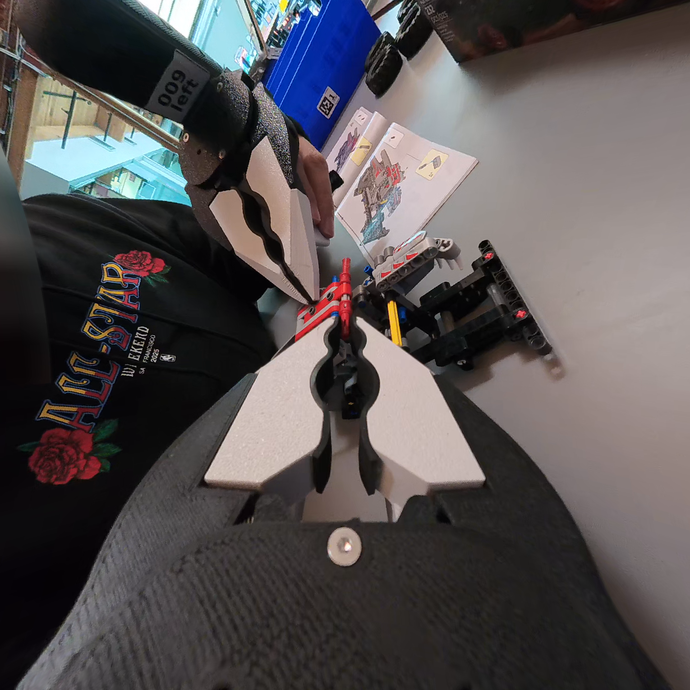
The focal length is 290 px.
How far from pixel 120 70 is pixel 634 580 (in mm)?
324

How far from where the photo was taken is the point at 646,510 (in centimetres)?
10.9

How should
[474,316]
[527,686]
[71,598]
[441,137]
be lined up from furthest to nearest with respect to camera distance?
[441,137] > [71,598] > [474,316] > [527,686]

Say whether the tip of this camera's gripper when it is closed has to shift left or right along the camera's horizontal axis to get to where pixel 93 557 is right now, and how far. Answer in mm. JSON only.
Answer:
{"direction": "left", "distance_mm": 196}

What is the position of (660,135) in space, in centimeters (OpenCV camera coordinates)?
(15.8, -10.5, 14.5)

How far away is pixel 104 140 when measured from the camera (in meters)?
4.762

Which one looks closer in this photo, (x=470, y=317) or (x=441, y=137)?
(x=470, y=317)

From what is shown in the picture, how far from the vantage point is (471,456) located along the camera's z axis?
6.9 centimetres

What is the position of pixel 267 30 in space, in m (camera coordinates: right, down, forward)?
(-1.062, -4.300, 3.952)

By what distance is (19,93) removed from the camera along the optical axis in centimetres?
351.7

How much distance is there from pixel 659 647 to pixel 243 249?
0.834ft

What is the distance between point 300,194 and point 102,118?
6953 millimetres

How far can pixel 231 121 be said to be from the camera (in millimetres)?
183

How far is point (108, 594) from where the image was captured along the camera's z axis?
0.047m

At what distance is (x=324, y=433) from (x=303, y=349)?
0.128 feet

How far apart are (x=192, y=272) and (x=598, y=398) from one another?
1.364ft

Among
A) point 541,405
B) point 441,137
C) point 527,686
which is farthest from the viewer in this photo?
point 441,137

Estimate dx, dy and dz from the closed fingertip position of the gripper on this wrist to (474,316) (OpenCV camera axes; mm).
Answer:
(85, -4, 39)

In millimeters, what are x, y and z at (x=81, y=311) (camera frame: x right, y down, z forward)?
(-252, -32, 276)

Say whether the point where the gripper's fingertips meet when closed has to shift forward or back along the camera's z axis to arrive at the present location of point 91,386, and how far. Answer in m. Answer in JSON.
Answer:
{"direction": "forward", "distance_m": 0.106}

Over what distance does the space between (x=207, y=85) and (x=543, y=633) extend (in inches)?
11.19

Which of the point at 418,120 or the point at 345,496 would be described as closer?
the point at 345,496

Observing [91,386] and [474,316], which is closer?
[474,316]

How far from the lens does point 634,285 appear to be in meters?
0.134

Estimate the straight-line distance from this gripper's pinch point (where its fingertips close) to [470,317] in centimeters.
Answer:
9.3

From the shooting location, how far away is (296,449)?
0.070 metres

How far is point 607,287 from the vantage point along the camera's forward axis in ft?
0.464
